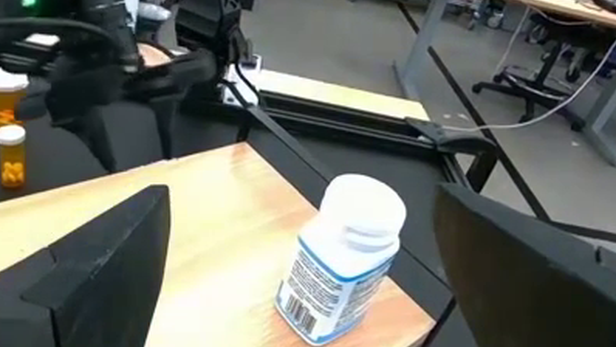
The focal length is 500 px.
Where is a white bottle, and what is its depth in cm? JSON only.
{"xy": [350, 237], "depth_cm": 23.3}
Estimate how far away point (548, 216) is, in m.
2.181
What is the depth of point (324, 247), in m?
0.240
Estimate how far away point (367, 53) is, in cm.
341.6
